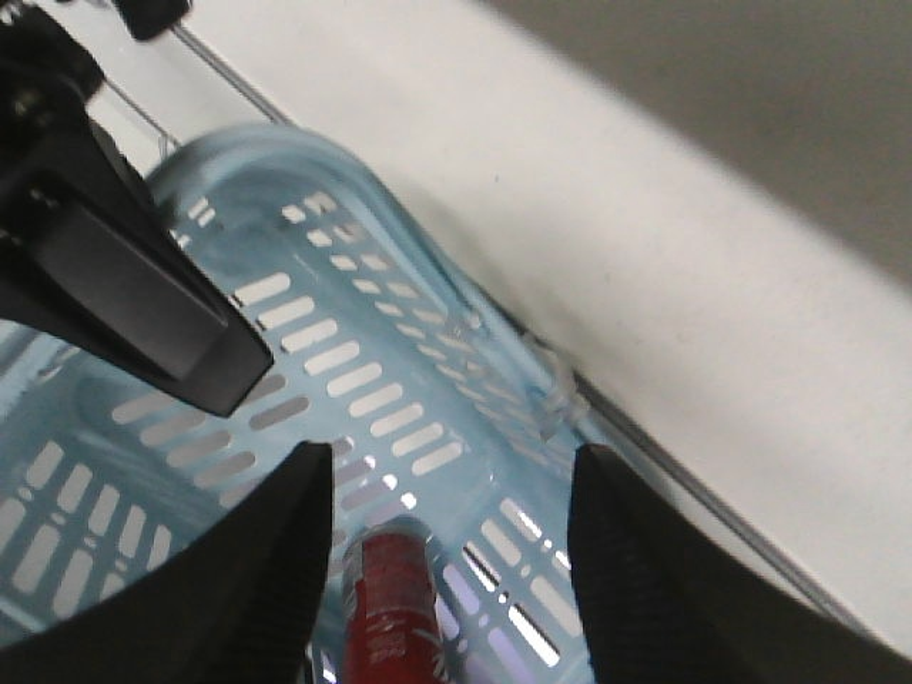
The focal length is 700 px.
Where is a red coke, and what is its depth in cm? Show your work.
Pixel: (392, 604)
Endpoints: (344, 600), (435, 600)
Size in the image = 435 − 344 = 91 px
Actual size ≈ 4.5 cm
Depth = focal length × actual size ÷ size in the image = 700 × 4.5 ÷ 91 = 34.6 cm
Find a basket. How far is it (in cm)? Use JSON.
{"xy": [356, 371], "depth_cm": 39.8}
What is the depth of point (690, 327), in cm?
35.0
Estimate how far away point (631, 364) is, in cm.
34.3
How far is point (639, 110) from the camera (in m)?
0.419
